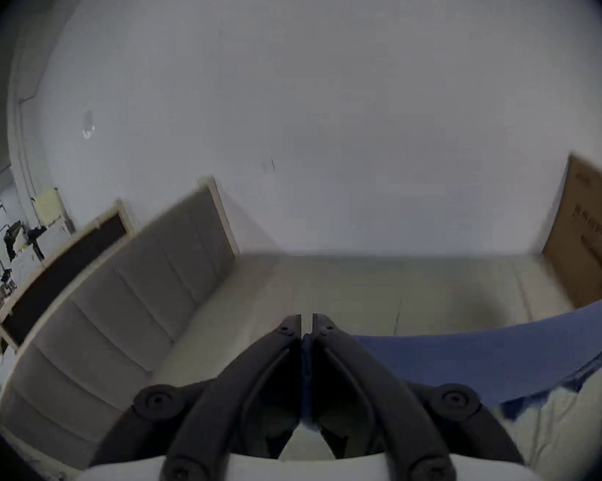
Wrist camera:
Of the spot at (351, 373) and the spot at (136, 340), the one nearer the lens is the spot at (351, 373).
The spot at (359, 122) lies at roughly 0.549 m from the camera.
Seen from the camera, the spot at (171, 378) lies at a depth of 0.452 m.
